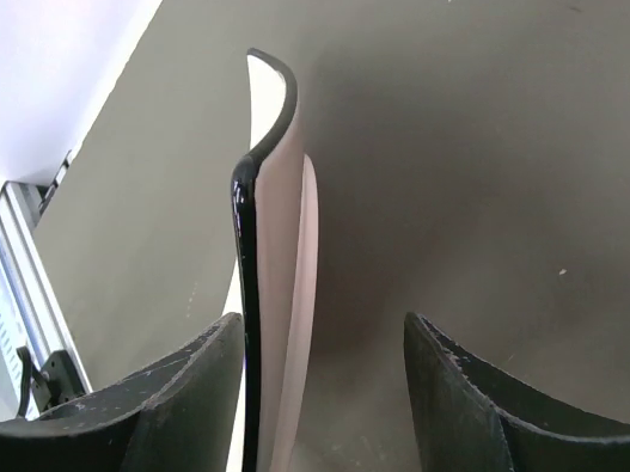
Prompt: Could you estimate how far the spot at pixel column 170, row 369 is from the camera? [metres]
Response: approximately 0.096 m

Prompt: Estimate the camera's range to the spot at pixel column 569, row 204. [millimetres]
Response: approximately 205 mm

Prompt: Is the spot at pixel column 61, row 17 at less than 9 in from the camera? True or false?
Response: false

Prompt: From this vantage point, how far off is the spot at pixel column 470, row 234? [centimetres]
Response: approximately 23.1 cm

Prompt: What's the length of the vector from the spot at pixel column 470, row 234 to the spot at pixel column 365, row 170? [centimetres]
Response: approximately 7.2 cm

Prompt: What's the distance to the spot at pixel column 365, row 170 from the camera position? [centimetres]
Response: approximately 26.8 cm

